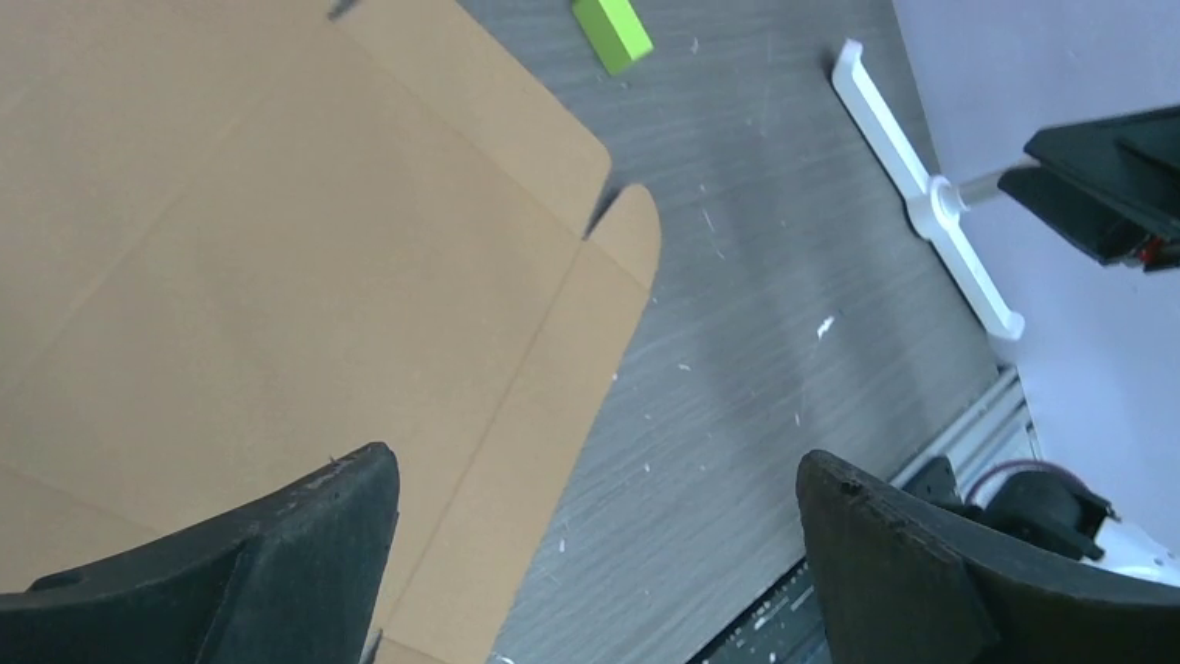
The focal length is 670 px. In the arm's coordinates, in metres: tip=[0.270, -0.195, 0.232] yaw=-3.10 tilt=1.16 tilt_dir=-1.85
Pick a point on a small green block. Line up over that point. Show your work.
Small green block: at (617, 31)
Where the gripper would land: (336, 481)
Offset right in the picture ≈ 0.144 m
Offset up in the picture ≈ 0.288 m
Picture right, in the arm's axes = (cos(yaw), sin(yaw)) = (cos(-3.10), sin(-3.10)) = (-0.999, -0.042)
Picture up, in the arm's axes = (-sin(yaw), cos(yaw)) = (0.042, -0.999)
Move = offset right × picture right + offset up × picture up = 0.144 × (-0.999, -0.042) + 0.288 × (0.042, -0.999) = (-0.132, -0.294) m
New position = tip + move = (0.270, -0.195) + (-0.132, -0.294) = (0.138, -0.489) m
Distance to move = √((-0.132)² + (-0.294)²) = 0.322 m
Lined up before the move (within 0.02 m)? 0.322 ≥ 0.02, so no
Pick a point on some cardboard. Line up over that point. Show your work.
Cardboard: at (279, 275)
Where the gripper would land: (336, 481)
Offset right in the picture ≈ -0.034 m
Offset up in the picture ≈ 0.095 m
Picture right, in the arm's axes = (cos(yaw), sin(yaw)) = (cos(-3.10), sin(-3.10)) = (-0.999, -0.042)
Picture up, in the arm's axes = (-sin(yaw), cos(yaw)) = (0.042, -0.999)
Move = offset right × picture right + offset up × picture up = -0.034 × (-0.999, -0.042) + 0.095 × (0.042, -0.999) = (0.038, -0.093) m
New position = tip + move = (0.270, -0.195) + (0.038, -0.093) = (0.308, -0.288) m
Distance to move = √(0.038² + (-0.093)²) = 0.100 m
Lined up before the move (within 0.02 m)? 0.100 ≥ 0.02, so no
